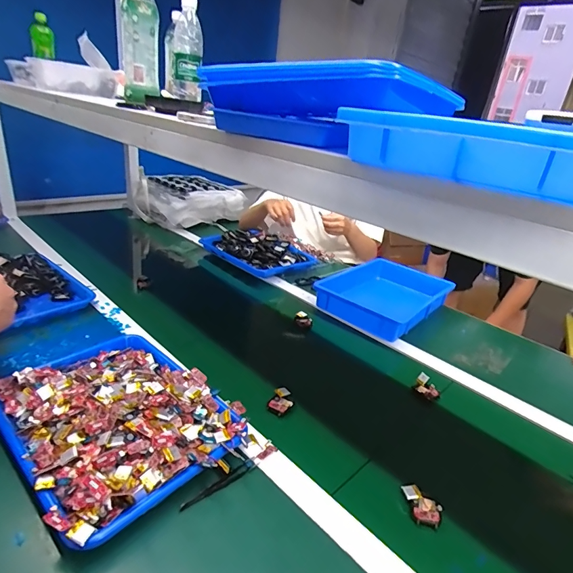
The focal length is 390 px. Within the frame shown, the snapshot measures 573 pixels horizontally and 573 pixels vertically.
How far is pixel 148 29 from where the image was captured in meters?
0.659

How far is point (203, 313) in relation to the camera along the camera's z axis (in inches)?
71.79

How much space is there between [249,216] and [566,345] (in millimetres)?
1842

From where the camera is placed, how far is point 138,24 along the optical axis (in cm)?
64.1

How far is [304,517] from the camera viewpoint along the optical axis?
51.2 cm

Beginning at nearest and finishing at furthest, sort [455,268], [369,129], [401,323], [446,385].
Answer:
[369,129]
[446,385]
[401,323]
[455,268]

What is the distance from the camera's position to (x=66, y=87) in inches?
38.06

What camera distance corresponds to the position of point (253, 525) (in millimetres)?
498

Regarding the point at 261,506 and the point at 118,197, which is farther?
the point at 118,197

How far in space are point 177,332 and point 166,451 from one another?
1405 millimetres

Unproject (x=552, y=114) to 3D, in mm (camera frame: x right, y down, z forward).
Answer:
(224, -146, 332)

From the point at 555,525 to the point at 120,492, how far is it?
45.82 inches

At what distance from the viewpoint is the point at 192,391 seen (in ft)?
1.941

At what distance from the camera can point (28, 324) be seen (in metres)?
0.760

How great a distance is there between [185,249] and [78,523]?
3.503 ft

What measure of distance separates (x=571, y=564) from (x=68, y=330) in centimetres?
133.8

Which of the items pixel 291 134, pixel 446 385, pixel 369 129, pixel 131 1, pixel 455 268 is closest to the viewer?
pixel 369 129

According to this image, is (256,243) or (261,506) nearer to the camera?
(261,506)

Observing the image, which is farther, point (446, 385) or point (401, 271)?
point (401, 271)

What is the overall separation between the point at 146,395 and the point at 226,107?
39.9cm

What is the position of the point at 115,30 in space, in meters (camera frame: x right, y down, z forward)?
(-0.439, -0.657, 1.007)

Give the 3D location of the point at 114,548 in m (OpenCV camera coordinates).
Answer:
(-0.190, 0.289, 0.433)

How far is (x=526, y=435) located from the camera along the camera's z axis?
0.677m
